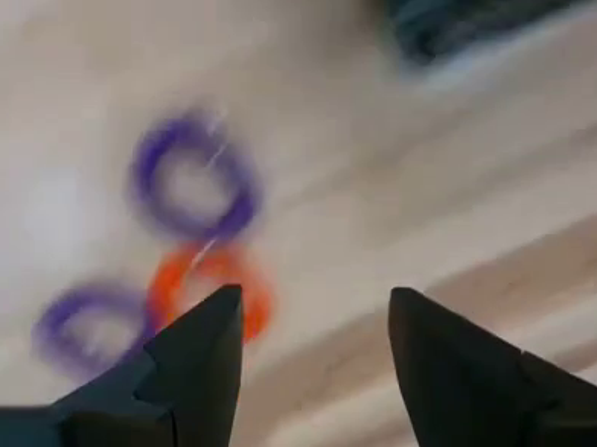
Suppose the picture is drawn on a screen starting at its top row. Which shows up first, the purple keychain at (183, 136) or the orange keychain at (213, 262)?
Answer:
The purple keychain.
If a rail moved the gripper sideways until it reached the orange keychain at (213, 262), would it carry the gripper left or right in the camera image?
Answer:
Left.
To shove the purple keychain at (183, 136) toward the middle of the image, which side of it do you press on, right or left?
Answer:
Left.
Is the purple keychain at (183, 136) neither left of the centre nor in the exact middle of the photo?
Answer:
No.
